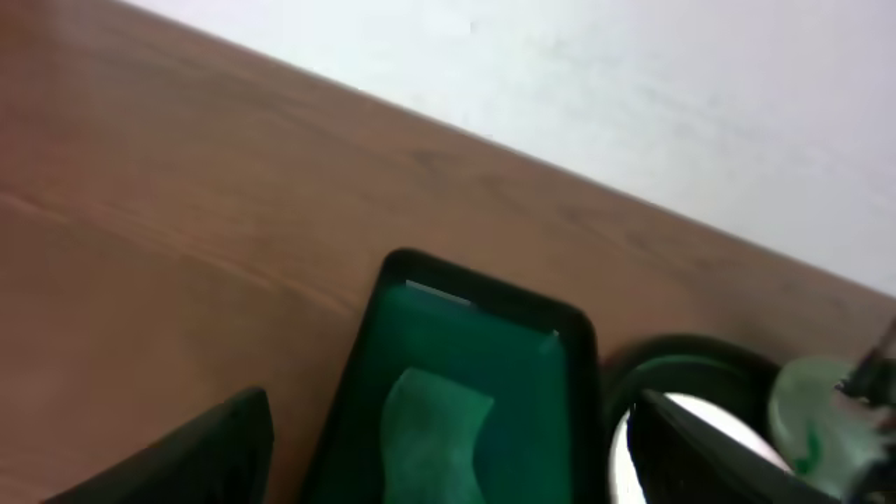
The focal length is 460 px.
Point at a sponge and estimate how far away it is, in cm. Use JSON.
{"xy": [436, 412], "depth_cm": 30.2}
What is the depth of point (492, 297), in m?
0.407
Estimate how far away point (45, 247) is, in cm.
32.7
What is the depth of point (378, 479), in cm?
28.6
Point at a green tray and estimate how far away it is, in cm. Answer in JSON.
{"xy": [539, 349], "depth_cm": 40.2}
